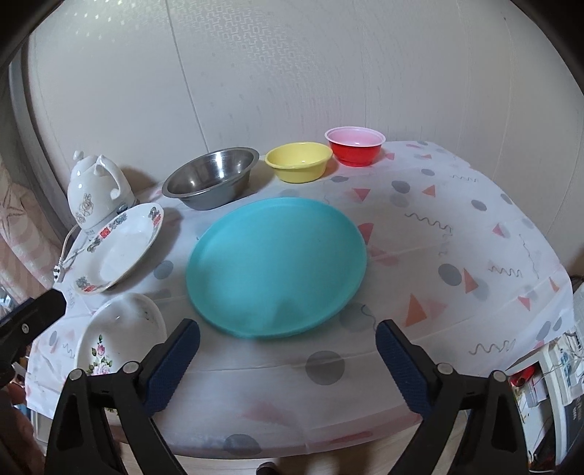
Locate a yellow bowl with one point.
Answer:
(299,161)

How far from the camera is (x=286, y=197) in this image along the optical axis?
0.315 metres

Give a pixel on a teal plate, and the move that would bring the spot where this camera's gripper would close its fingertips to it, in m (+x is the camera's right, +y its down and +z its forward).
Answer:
[276, 265], offset (-0.013, -0.025, 0.118)

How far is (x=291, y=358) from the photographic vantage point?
0.572 feet

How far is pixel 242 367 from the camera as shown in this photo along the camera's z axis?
0.173 meters

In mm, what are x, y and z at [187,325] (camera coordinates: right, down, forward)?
(-46, 32, 94)

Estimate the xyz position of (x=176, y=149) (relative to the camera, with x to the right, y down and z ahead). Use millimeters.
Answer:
(-257, -246, 436)

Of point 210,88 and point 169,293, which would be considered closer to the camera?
point 169,293

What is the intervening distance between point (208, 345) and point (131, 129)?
502 millimetres

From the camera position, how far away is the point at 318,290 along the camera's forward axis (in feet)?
0.713

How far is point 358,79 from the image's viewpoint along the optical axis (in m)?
0.385

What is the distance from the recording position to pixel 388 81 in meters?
0.387

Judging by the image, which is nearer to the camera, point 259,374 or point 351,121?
point 259,374

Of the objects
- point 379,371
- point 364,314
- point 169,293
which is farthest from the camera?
point 169,293

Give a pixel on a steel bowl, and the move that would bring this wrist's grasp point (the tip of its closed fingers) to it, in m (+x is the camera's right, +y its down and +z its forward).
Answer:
[212,177], offset (-0.149, -0.190, 0.281)

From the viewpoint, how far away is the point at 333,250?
248 millimetres

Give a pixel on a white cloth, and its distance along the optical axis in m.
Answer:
[456, 234], 0.236 m

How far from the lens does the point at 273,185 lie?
371mm

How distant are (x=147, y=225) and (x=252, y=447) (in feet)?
1.150

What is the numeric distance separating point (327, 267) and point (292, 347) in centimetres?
9.3

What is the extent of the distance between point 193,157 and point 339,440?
1.852 feet
